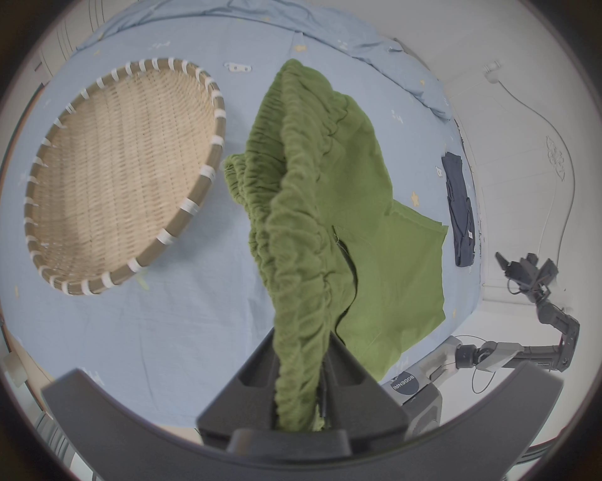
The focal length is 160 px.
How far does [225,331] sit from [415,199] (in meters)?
0.448

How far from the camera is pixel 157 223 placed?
145mm

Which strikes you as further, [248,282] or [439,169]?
[439,169]

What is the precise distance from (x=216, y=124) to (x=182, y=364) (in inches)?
10.86

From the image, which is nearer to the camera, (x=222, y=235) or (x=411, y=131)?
(x=222, y=235)

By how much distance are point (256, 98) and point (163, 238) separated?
0.808ft

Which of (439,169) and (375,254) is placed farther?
(439,169)

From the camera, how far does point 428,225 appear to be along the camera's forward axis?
0.317 metres

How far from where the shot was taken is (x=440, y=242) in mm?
347

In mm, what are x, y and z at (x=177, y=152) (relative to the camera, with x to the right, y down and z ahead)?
(-154, -110, 157)

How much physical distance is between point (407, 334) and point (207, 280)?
36.6 centimetres

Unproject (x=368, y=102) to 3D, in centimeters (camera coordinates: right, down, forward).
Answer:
(16.1, -32.8, 29.6)

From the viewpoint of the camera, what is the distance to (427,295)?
12.24 inches

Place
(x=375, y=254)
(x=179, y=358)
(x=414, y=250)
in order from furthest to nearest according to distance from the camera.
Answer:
(x=414, y=250) → (x=375, y=254) → (x=179, y=358)

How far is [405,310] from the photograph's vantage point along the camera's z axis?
0.896 feet

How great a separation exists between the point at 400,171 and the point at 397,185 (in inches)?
1.85

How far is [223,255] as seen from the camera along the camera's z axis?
0.587ft

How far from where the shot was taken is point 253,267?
19.1 centimetres

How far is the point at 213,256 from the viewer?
0.175 metres

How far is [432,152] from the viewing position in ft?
1.319

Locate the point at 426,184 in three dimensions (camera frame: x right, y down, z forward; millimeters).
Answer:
(338, -151, 357)

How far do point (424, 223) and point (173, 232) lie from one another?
0.424m

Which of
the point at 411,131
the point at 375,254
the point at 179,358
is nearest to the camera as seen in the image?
the point at 179,358
